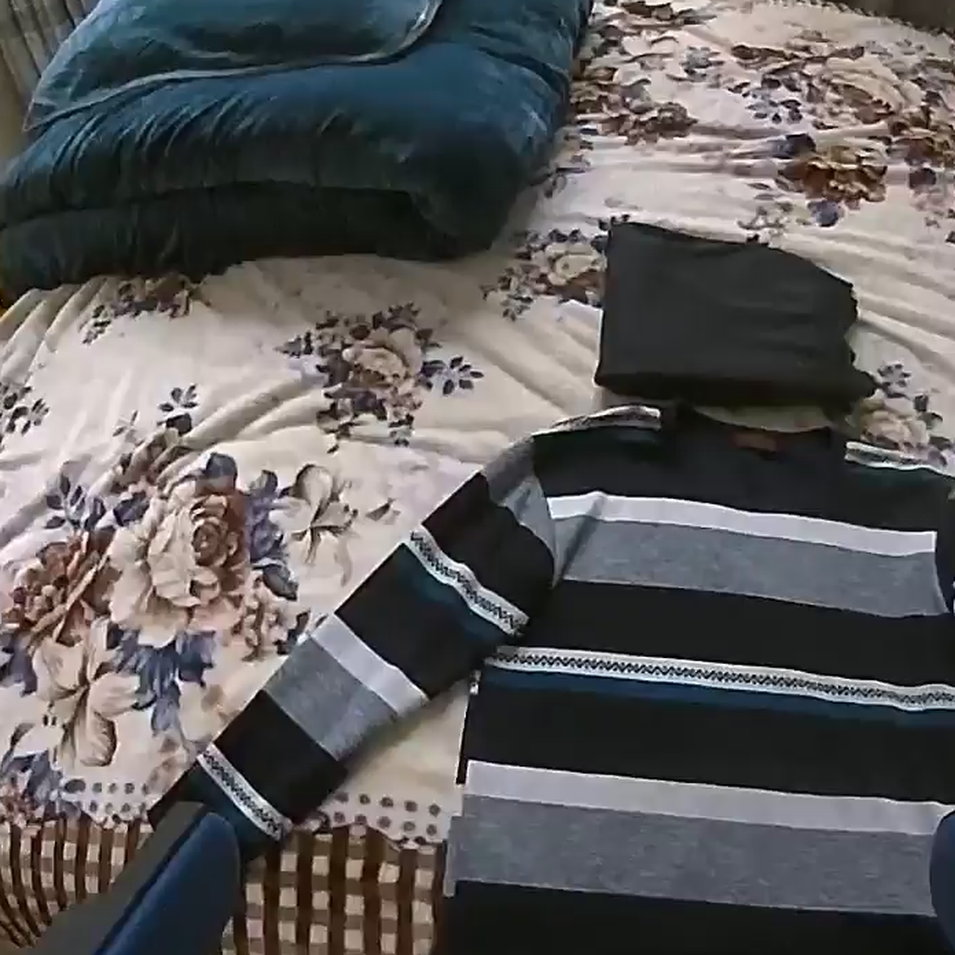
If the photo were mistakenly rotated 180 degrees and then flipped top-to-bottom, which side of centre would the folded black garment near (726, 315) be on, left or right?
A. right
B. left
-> B. left
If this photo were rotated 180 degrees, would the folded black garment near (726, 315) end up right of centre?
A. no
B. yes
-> A. no
